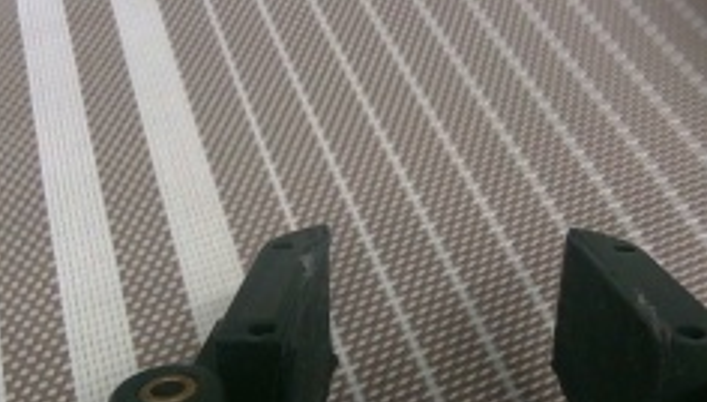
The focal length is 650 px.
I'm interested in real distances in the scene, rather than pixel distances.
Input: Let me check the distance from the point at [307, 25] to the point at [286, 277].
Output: Roughly 9.9cm.
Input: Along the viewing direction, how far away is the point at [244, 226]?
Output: Somewhere near 13.2cm.
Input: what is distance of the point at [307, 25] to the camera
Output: It's about 16.8cm away.
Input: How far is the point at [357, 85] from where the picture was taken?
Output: 15.5cm from the camera.
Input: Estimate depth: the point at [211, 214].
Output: 13.4cm, roughly.
